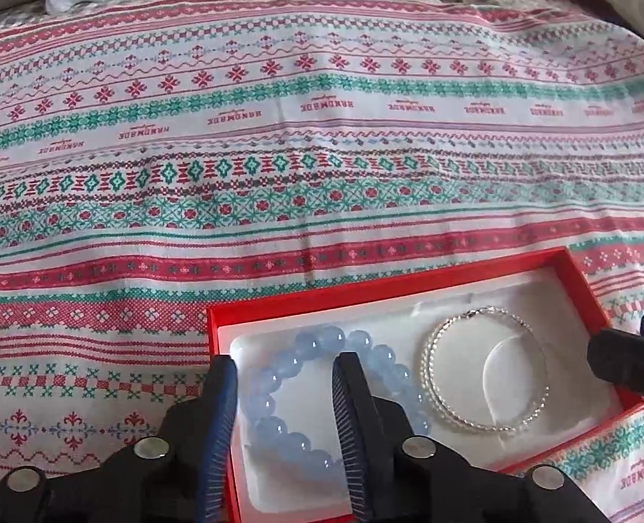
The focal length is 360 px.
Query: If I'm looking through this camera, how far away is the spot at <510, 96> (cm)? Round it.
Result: 35
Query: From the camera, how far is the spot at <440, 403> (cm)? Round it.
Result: 17
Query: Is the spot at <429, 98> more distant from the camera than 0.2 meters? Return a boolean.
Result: true
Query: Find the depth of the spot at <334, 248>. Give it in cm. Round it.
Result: 24
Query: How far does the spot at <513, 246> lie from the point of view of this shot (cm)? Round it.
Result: 26
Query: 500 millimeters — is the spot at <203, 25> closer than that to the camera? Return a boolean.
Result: true
